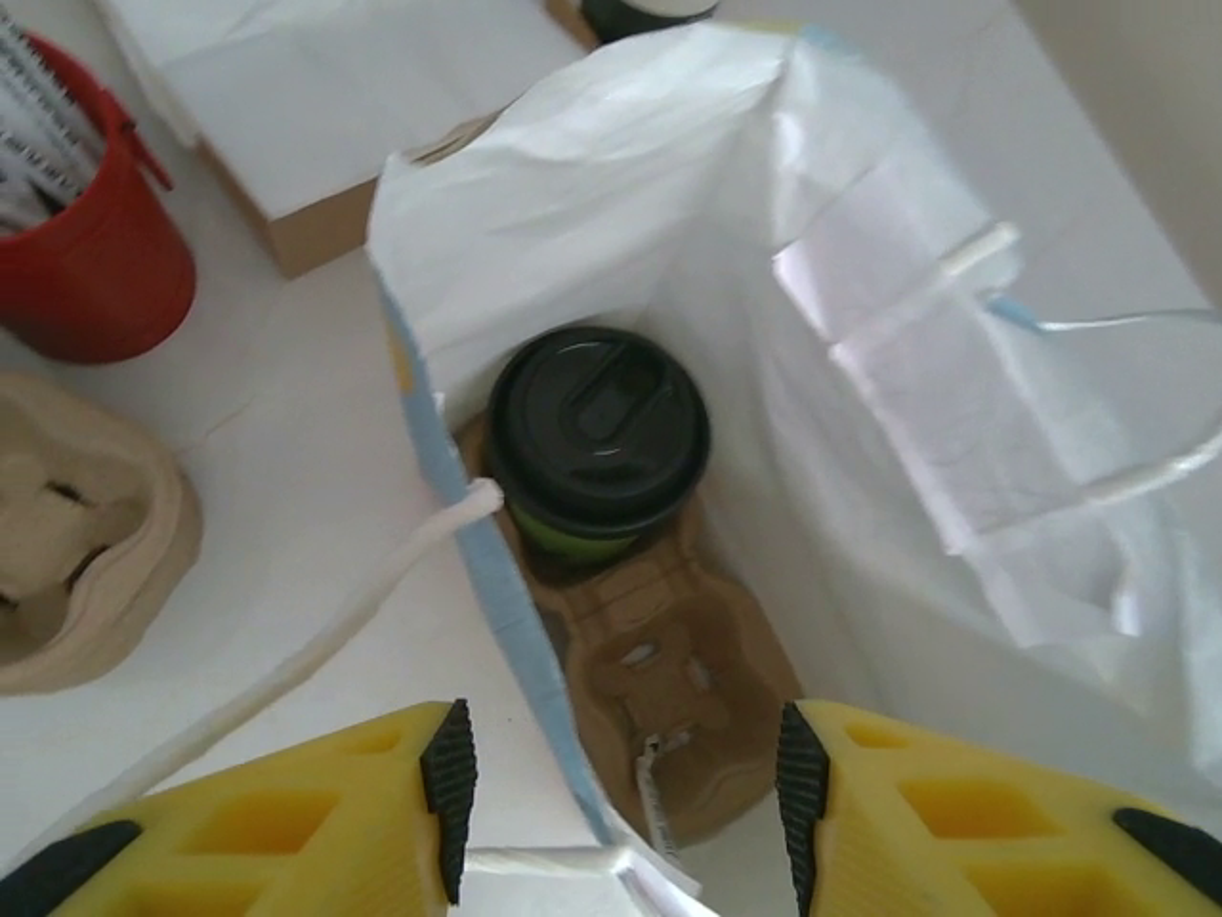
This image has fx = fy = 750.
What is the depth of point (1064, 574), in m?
0.185
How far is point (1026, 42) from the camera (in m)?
0.578
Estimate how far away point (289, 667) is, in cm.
35.0
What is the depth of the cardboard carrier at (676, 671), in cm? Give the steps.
True size: about 12.8 cm
Edge pixels: (636, 554), (728, 822)
Size in the image = sqrt((728 - 636)^2 + (822 - 554)^2) = 283 px
Depth = focal length * true size / size in the image = 750 * 12.8 / 283 = 33.9 cm
